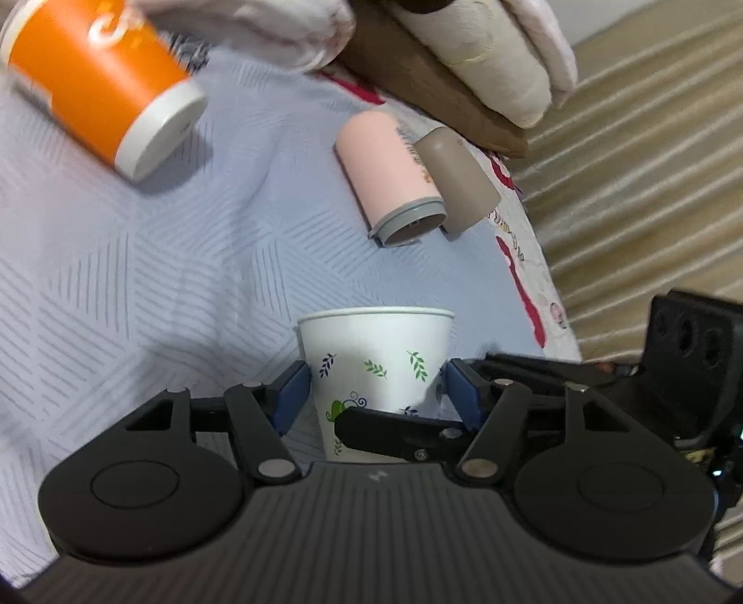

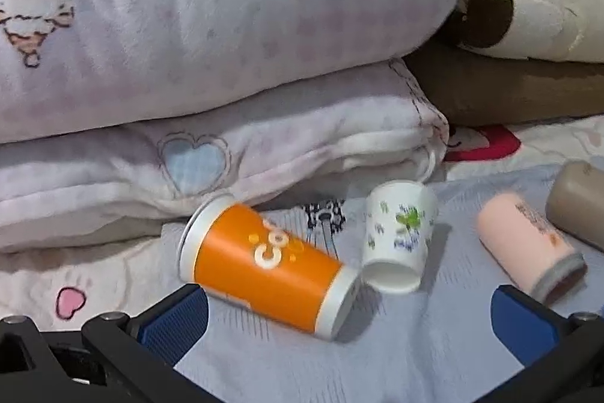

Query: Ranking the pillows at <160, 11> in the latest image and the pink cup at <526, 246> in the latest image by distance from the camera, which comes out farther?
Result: The pink cup, it's more distant.
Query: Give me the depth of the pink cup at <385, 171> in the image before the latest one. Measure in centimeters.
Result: The depth is 25.8 centimetres.
